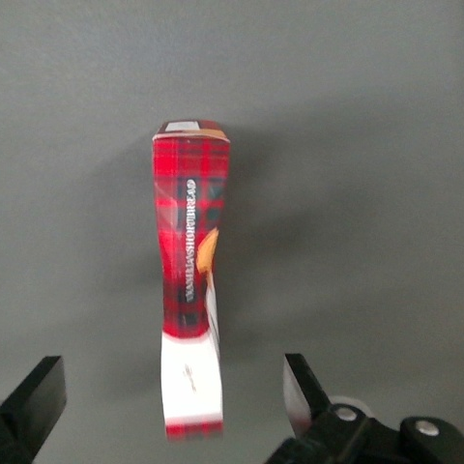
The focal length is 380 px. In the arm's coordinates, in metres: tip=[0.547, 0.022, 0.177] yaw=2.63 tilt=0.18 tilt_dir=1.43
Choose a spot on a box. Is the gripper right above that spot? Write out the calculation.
Box: at (189, 232)
Where the gripper would land: (170, 294)
Offset right in the picture: about 0.012 m
Offset up in the picture: about 0.039 m
Picture right, in the arm's axes = (cos(yaw), sin(yaw)) = (cos(2.63), sin(2.63)) = (-0.872, 0.490)
Picture up, in the arm's axes = (-sin(yaw), cos(yaw)) = (-0.490, -0.872)
Move = offset right * picture right + offset up * picture up = 0.012 * (-0.872, 0.490) + 0.039 * (-0.490, -0.872) = (-0.030, -0.028) m
New position = tip + move = (0.547, 0.022) + (-0.030, -0.028) = (0.517, -0.006) m
Distance to move = sqrt((-0.030)^2 + (-0.028)^2) = 0.041 m
Lined up (within 0.02 m)? 0.041 >= 0.02, so no
